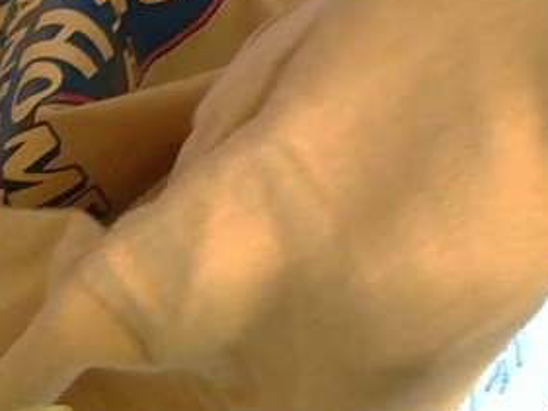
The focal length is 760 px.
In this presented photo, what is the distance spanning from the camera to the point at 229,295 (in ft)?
0.326

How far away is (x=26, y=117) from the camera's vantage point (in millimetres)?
207

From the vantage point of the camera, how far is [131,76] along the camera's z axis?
24.5 centimetres

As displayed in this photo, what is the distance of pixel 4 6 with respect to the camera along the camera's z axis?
275 millimetres

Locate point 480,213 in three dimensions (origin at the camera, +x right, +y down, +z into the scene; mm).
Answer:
(23, 1, 83)

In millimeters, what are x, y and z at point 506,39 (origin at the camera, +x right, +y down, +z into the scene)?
(23, -17, 75)

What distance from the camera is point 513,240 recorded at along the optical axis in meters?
0.083

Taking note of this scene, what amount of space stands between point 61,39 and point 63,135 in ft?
0.115

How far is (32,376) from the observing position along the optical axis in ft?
0.364

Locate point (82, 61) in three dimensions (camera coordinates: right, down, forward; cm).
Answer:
(-5.5, -4.2, 21.8)

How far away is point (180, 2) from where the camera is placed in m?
0.257

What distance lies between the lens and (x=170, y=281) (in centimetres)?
9.9

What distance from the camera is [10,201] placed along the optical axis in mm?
206

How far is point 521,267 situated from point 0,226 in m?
0.137
